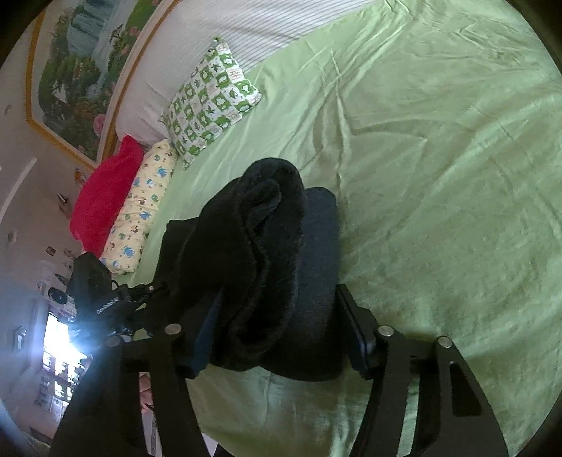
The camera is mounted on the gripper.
1. how far away is the surface at (x=274, y=319) from the camera in this shot
The image puts the surface at (x=274, y=319) at a depth of 0.101 metres.
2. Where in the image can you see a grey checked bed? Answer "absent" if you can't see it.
absent
